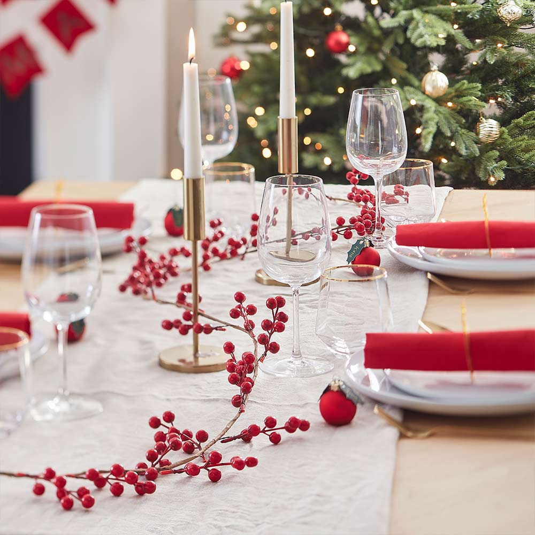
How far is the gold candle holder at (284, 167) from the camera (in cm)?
183.0
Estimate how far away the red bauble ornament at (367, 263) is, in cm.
174.3
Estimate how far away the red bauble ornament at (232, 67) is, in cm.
361.3
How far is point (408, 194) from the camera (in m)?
1.80
